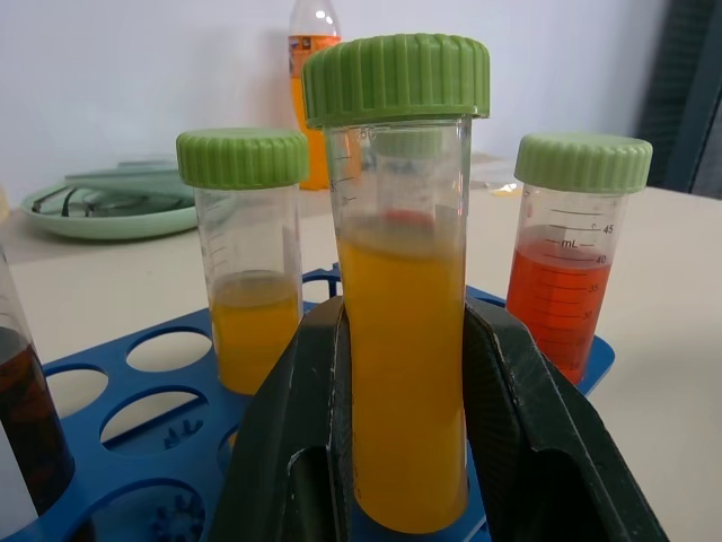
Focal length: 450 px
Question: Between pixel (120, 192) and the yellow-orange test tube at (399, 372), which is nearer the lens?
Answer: the yellow-orange test tube at (399, 372)

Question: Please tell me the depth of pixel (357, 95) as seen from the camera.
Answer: around 74 millimeters

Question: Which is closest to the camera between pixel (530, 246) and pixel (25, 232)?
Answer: pixel (530, 246)

